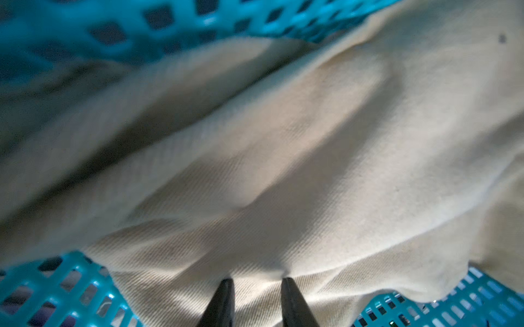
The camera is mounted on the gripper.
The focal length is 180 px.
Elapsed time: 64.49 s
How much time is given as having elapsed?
The elapsed time given is 64.49 seconds.
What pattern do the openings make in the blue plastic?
A grid-like lattice of holes
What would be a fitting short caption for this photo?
Laundry basket close-up
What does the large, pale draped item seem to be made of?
It seems to be made of a soft woven or knitted fabric.
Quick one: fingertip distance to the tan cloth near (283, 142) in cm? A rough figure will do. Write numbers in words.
Six centimetres.
